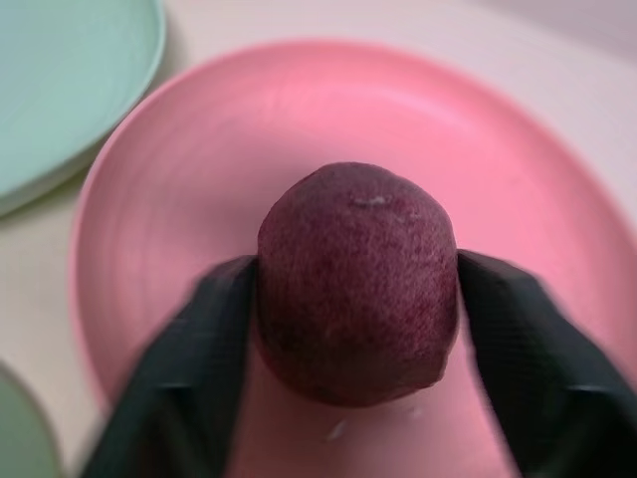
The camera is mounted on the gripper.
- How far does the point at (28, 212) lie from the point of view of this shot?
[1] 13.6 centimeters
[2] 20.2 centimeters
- 1
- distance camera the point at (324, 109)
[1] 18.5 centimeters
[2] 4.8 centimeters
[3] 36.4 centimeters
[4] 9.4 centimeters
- 1
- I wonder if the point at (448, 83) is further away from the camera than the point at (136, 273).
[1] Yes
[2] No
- 1
